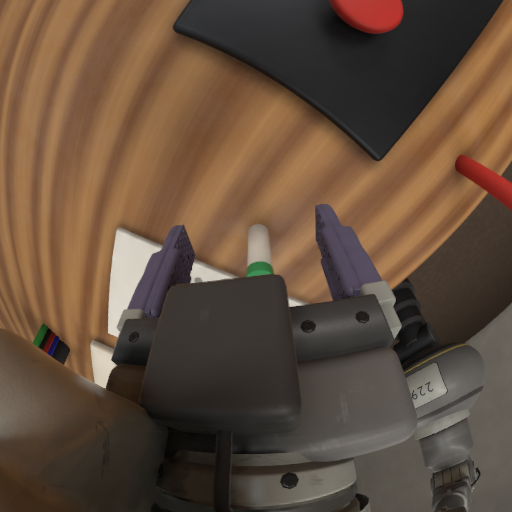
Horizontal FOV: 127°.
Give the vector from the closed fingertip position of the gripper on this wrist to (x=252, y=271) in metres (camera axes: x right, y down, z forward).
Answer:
(0.001, 0.029, 0.013)

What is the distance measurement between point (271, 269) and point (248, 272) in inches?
0.70

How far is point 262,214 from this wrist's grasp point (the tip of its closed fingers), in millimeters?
62

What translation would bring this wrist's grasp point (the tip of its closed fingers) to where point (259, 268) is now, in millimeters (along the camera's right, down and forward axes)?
(6, 26, 13)

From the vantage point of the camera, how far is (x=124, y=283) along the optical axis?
0.261 meters

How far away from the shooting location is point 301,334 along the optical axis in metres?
0.065

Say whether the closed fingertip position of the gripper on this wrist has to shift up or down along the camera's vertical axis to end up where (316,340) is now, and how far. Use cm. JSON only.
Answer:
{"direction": "down", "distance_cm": 4.2}

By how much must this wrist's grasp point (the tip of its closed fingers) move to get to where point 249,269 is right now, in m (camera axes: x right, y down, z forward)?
(-0.002, 0.027, 0.018)

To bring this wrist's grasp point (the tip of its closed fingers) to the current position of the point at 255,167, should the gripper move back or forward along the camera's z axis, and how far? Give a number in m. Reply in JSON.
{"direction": "forward", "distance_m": 0.028}

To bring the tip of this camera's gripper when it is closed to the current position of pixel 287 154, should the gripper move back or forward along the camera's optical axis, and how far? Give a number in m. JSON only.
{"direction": "forward", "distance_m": 0.021}

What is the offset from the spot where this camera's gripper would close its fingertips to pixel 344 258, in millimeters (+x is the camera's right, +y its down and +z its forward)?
(44, 18, -55)

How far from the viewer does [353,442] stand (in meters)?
0.038

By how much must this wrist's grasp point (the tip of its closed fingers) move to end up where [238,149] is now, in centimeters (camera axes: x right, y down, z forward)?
(-1.1, -7.0, 1.7)

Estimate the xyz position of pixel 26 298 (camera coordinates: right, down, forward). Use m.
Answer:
(-0.484, 0.090, 0.309)

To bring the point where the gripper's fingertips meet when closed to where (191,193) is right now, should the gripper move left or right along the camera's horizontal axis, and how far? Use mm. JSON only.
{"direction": "left", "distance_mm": 55}

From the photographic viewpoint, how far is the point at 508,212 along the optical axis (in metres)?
1.011

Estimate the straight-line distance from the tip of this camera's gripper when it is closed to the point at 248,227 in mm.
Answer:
67

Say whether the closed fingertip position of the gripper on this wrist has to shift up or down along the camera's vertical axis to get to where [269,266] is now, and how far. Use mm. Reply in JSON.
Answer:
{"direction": "down", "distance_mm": 25}

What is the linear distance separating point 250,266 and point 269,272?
0.016m
